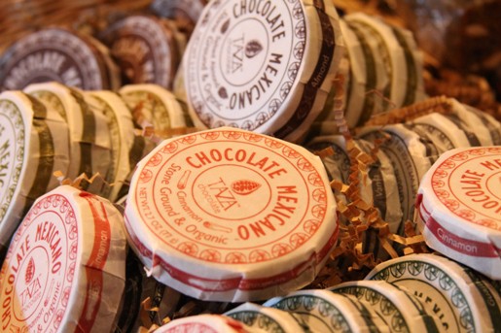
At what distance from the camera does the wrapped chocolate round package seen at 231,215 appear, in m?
0.409 metres

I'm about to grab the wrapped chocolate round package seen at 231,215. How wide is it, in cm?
8.4 centimetres

